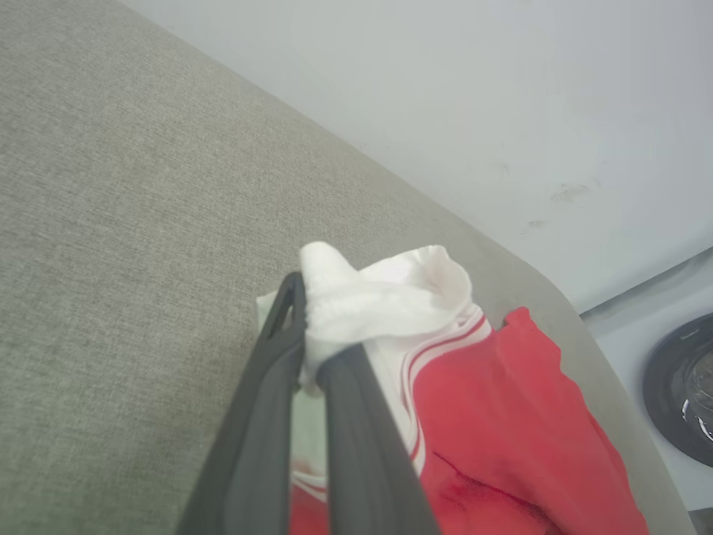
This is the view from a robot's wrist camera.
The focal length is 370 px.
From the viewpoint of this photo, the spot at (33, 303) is 5.2 inches away.
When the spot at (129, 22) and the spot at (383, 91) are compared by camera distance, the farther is the spot at (383, 91).
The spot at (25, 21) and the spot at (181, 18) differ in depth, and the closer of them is the spot at (25, 21).
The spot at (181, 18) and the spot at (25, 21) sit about 13.7 inches from each other.
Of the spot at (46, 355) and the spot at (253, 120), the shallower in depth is the spot at (46, 355).
